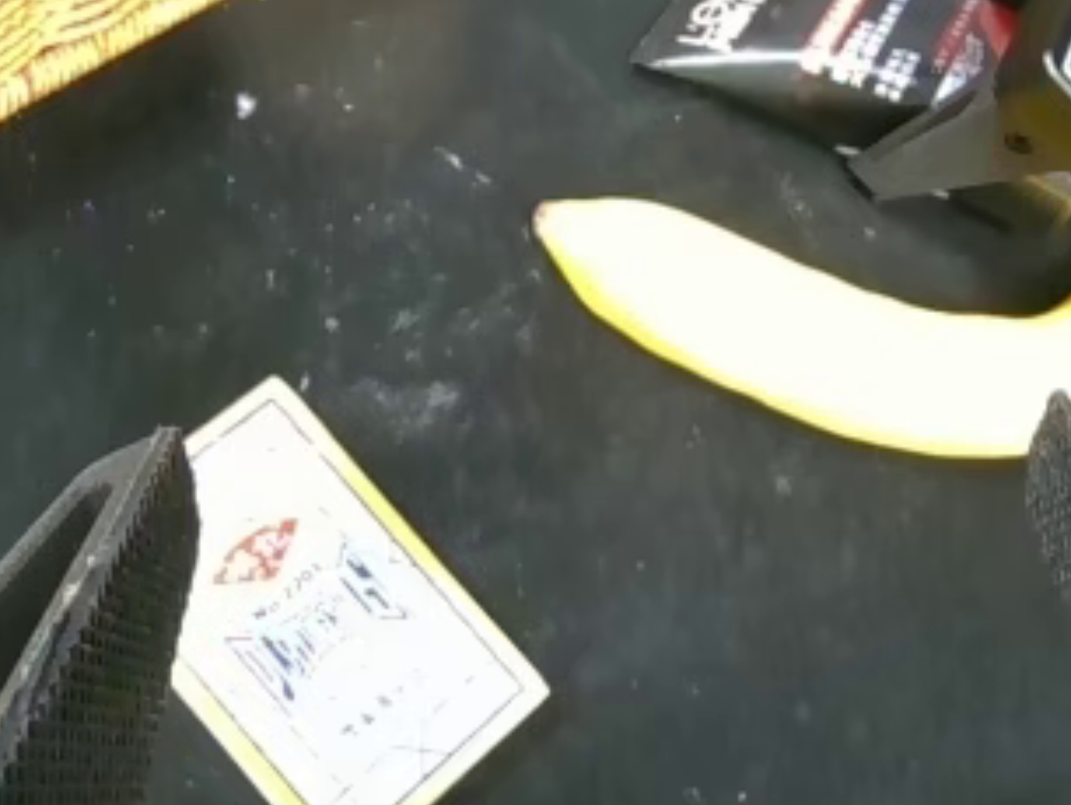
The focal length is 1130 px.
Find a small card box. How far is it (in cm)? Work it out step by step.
Pixel: (351, 670)
Endpoints: (201, 718), (416, 533)
Span in the image = √((416 − 201)² + (718 − 533)²) = 284 px
Physical span ≈ 6.0 cm
Depth = focal length × physical span / span in the image = 1130 × 6.0 / 284 = 23.9 cm
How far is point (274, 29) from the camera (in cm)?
30.3
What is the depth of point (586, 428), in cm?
28.8
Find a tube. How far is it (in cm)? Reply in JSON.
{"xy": [806, 22], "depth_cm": 31.5}
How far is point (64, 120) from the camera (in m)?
0.28
